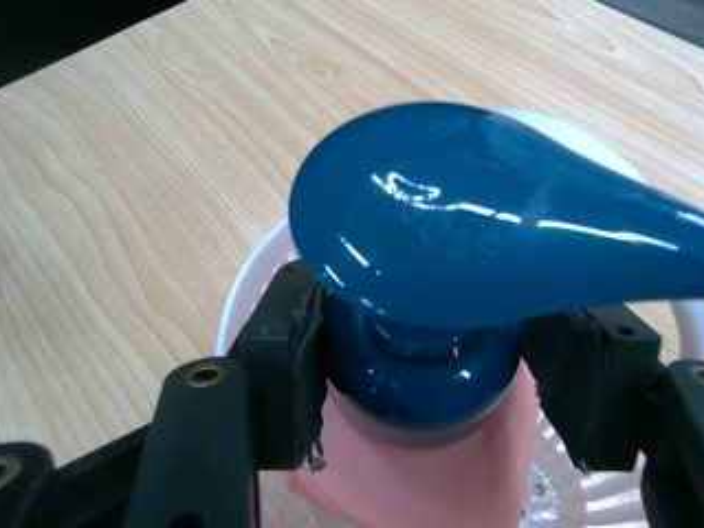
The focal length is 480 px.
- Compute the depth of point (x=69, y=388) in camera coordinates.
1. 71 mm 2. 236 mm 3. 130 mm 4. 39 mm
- 2
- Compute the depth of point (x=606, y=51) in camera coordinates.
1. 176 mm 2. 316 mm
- 2
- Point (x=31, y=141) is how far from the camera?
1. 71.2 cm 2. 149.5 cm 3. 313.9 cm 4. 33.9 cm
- 4
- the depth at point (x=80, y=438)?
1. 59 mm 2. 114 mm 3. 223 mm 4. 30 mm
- 3
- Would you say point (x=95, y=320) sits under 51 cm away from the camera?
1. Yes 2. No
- 1
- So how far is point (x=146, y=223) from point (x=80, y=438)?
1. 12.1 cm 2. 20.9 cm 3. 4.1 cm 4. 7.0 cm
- 1
